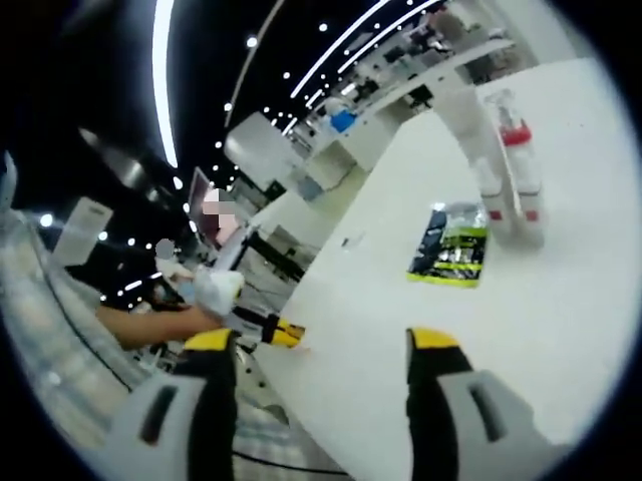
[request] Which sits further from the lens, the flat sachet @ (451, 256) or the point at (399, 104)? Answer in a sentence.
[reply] Between the point at (399, 104) and the flat sachet @ (451, 256), the one lying at greater depth is the point at (399, 104).
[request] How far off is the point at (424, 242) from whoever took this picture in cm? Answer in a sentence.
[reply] The z-distance from the camera to the point at (424, 242) is 31.5 cm.
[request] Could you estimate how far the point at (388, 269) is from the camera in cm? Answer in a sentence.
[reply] From the lens, the point at (388, 269) is about 34.3 cm away.
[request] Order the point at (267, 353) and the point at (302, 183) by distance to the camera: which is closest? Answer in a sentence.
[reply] Looking at the point at (267, 353) and the point at (302, 183), the camera sits closer to the point at (267, 353).
